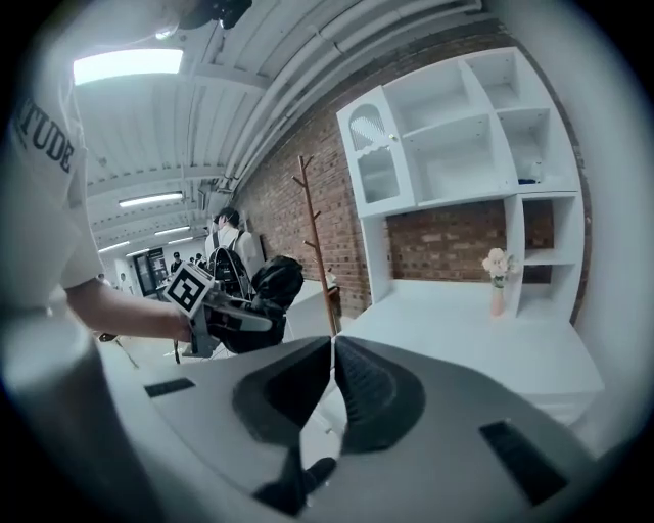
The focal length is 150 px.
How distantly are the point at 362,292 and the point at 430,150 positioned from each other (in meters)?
1.136

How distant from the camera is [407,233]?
0.940 m

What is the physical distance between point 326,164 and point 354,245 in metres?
0.759

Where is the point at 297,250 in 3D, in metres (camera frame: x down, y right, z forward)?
(-0.152, -0.404, 1.844)

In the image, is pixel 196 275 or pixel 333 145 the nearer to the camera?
pixel 196 275

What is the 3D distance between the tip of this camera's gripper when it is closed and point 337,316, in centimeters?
160.8

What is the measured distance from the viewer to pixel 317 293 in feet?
4.332

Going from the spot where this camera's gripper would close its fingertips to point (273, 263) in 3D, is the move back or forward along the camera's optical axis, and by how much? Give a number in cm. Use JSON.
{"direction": "forward", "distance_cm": 15.6}

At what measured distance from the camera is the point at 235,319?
0.216 metres

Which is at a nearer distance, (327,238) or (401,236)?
(401,236)

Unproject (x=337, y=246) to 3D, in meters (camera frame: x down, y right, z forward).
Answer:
(-0.150, 0.059, 1.386)

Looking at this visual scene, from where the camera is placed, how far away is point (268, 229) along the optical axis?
228.8cm

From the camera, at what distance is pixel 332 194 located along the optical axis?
4.175 feet

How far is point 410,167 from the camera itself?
22.62 inches

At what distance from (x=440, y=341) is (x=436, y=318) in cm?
15.7

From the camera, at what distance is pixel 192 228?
398.0 centimetres

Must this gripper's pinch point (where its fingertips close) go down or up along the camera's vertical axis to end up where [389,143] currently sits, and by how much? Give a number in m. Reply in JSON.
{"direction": "up", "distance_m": 0.593}

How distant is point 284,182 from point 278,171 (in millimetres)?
229

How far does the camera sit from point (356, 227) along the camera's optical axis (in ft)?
3.948

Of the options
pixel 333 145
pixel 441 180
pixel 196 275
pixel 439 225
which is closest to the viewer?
pixel 196 275

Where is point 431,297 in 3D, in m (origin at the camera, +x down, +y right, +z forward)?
(0.197, 0.575, 0.784)

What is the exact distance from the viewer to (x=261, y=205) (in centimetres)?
229.5

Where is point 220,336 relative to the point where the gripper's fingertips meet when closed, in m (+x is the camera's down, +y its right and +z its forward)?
(0.070, -0.179, 0.106)

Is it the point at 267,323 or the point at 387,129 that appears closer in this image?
the point at 267,323

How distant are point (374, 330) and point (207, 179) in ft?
13.255

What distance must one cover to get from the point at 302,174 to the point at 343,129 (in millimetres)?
358

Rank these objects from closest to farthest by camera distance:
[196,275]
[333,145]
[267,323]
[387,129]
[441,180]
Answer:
[196,275] → [267,323] → [387,129] → [441,180] → [333,145]
